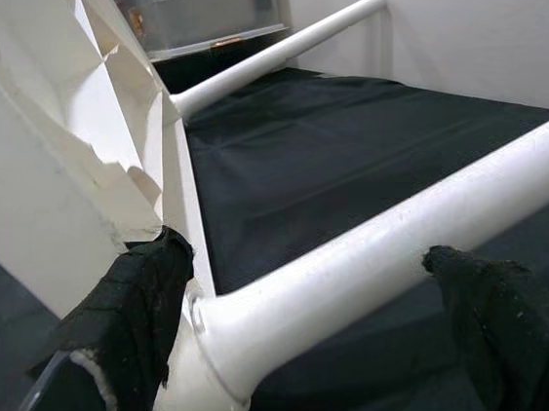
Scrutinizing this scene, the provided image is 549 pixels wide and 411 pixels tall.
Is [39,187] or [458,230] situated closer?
[39,187]

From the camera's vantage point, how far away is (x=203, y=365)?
0.446 feet

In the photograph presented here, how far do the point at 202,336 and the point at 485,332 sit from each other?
0.093 m

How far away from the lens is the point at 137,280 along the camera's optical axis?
0.246 feet

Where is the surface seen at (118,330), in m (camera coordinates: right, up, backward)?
(-0.026, -0.021, -0.066)

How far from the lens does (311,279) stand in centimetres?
14.4

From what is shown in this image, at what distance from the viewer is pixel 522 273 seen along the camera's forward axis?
0.078 m

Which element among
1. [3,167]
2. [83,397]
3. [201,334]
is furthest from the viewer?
[201,334]

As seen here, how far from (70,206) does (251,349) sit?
0.076 meters

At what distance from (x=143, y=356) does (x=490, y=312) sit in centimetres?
6.7

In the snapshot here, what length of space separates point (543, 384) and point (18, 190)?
0.129 meters

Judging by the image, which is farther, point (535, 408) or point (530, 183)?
point (530, 183)

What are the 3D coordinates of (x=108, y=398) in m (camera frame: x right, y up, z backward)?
(-0.026, -0.031, -0.063)

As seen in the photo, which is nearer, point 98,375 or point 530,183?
point 98,375

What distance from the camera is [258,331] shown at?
5.54 inches

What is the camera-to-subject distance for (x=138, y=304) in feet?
0.242

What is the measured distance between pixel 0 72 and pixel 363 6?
0.725 m

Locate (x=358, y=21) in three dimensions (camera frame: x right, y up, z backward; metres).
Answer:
(0.157, 0.343, -0.717)

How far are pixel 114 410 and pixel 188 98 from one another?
62.2 centimetres

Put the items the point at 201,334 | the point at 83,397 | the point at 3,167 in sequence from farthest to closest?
the point at 201,334
the point at 3,167
the point at 83,397

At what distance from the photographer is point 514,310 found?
70mm

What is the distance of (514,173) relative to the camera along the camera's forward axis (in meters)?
0.150

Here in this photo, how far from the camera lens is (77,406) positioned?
5.8 centimetres
